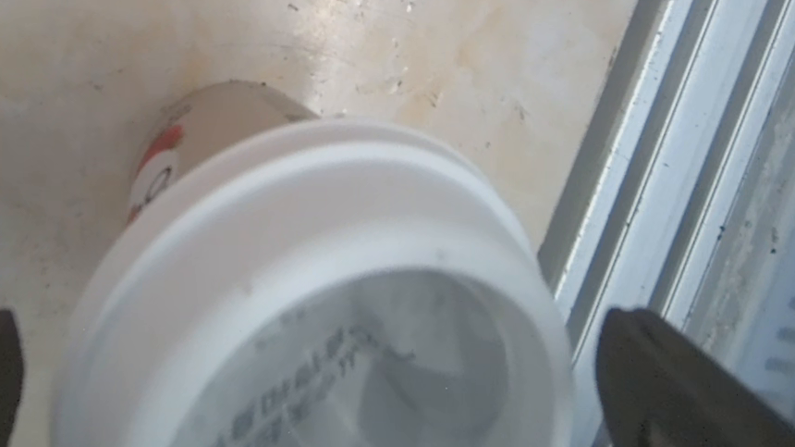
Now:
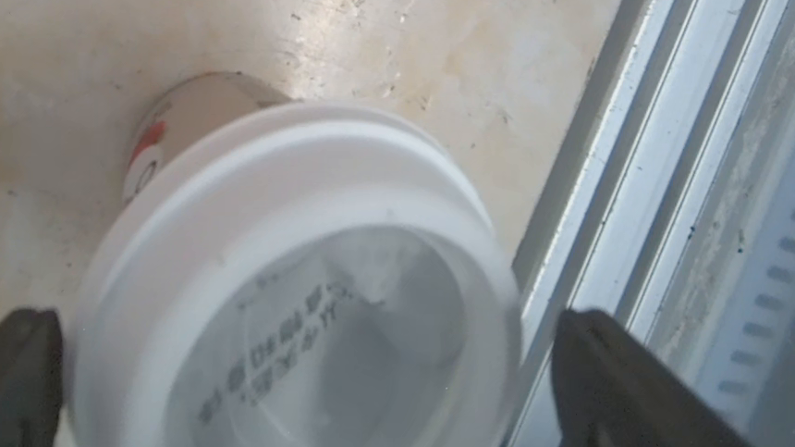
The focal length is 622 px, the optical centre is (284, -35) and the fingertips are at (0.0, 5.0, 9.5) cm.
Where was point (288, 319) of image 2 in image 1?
[306, 363]
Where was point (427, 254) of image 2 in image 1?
[469, 302]
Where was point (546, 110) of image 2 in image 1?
[566, 104]
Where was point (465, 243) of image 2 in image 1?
[514, 293]
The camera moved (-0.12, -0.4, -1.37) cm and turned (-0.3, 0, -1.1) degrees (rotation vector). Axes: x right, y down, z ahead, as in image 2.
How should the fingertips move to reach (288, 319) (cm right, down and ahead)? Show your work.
Match in image 1: (306, 363)
Lens distortion: small, but non-square pixels can throw off triangulation
Estimated depth: about 9.3 cm
Right of the camera: about 0.0 cm
Down from the camera: about 4.9 cm
Offset = (right, down, depth) - fingertips = (0.0, 4.9, 9.3) - (0.0, 5.0, 9.5) = (0.0, -0.1, -0.2) cm
Between the fingers? yes
